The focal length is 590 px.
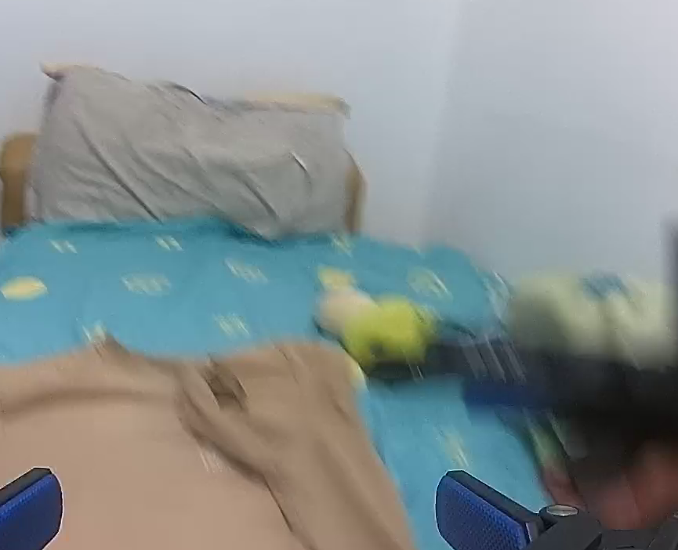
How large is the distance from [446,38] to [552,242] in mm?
653

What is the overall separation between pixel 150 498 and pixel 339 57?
122.9 centimetres

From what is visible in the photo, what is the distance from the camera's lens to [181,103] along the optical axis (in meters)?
1.16

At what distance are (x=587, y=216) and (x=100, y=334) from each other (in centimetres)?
93.1

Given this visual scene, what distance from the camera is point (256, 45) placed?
1.31 meters

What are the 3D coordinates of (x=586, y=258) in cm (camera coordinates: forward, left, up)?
(111.2, -50.4, 4.2)

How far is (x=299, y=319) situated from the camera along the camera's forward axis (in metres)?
0.84

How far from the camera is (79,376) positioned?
531 millimetres

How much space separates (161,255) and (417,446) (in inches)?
24.08

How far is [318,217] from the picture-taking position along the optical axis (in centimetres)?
125.2

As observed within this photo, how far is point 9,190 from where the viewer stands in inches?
42.05

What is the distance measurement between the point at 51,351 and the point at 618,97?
1.07m

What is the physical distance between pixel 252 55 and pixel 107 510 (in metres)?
1.16

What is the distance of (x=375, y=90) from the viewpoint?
1461mm

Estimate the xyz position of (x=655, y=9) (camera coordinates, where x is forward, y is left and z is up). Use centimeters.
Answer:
(89.9, -60.9, 50.5)

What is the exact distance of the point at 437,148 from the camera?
5.190 feet

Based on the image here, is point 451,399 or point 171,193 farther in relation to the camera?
point 171,193

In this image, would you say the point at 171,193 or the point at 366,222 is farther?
the point at 366,222

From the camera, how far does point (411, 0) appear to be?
1.42 metres

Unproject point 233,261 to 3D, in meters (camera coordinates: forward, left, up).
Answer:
(1.042, 0.190, 0.026)

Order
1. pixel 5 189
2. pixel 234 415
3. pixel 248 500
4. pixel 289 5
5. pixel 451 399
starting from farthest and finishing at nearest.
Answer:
pixel 289 5, pixel 5 189, pixel 451 399, pixel 234 415, pixel 248 500

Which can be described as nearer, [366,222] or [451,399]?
[451,399]

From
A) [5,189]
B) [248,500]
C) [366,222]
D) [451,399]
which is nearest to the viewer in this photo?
[248,500]
